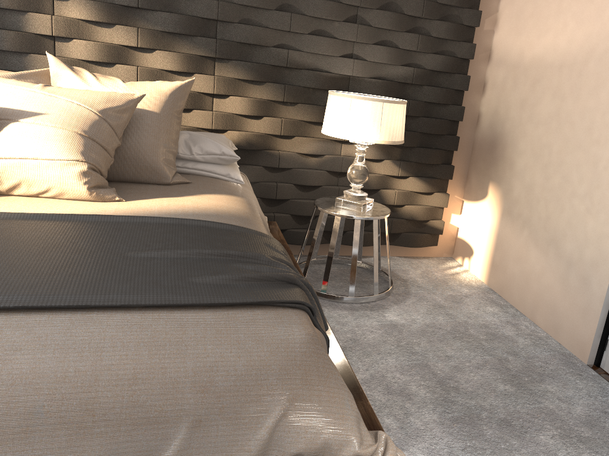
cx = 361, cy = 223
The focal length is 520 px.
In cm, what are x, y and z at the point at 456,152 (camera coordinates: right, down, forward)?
(66, -49, 365)

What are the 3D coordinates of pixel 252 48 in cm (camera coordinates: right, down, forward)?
(-63, -100, 299)

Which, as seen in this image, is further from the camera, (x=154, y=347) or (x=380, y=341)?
(x=380, y=341)

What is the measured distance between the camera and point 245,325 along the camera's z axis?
1.30 m

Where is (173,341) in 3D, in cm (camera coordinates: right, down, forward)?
(-43, 27, 120)

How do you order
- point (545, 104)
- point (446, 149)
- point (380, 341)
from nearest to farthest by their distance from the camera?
point (380, 341) → point (545, 104) → point (446, 149)

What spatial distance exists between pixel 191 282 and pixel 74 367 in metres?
0.37

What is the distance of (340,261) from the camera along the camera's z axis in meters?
3.44

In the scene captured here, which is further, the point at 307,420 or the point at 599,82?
the point at 599,82

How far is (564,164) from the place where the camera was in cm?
275

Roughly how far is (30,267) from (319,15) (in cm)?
222

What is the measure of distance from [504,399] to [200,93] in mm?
2248

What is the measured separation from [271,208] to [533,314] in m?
1.69

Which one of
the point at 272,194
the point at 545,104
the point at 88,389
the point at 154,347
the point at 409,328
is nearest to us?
the point at 88,389

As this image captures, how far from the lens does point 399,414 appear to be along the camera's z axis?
1.97 m

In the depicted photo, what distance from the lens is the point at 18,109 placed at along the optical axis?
1.91 metres

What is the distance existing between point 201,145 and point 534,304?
1.99 m

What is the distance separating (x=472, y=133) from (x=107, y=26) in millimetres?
2322

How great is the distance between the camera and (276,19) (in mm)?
2963

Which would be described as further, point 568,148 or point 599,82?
point 568,148

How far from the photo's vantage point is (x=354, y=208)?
293cm

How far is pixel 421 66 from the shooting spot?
131 inches

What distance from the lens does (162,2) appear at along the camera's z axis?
2774 mm
